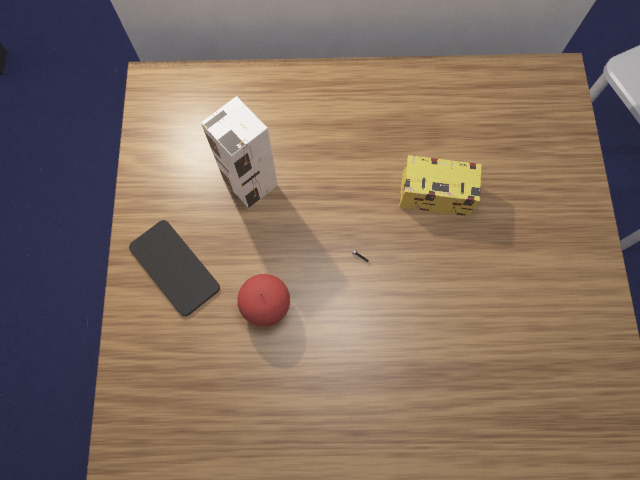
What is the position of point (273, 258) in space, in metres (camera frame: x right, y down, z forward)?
(-0.078, 0.031, 0.921)

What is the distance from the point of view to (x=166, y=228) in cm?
92.9

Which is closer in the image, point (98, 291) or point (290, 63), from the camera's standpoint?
point (290, 63)

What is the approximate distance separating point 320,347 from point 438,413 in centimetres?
20.6

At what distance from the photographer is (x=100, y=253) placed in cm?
171.3

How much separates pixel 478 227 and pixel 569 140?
24.3cm

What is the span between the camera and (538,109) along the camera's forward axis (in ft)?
3.315

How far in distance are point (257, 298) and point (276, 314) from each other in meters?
0.038

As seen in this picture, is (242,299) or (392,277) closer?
(242,299)

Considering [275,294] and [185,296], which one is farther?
[185,296]

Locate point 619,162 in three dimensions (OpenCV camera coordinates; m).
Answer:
(0.983, -0.254, 1.811)

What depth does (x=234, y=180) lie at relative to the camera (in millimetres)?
875

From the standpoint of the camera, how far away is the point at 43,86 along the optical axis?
1901 mm

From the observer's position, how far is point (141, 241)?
36.29 inches

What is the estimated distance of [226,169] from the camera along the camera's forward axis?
866 millimetres

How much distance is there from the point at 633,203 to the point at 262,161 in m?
1.427

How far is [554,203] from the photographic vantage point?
0.952 m
